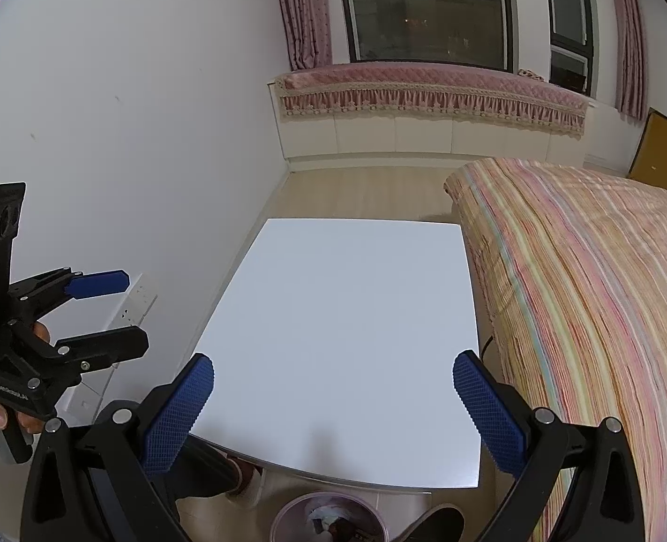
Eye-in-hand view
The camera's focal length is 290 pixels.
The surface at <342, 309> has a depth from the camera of 36.1 centimetres.
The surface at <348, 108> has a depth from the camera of 144.2 centimetres.
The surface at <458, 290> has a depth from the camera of 35.6 centimetres.
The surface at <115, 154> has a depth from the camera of 52.2 centimetres.
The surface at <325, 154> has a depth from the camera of 170.3 centimetres.
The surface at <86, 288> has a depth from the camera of 16.7 centimetres.
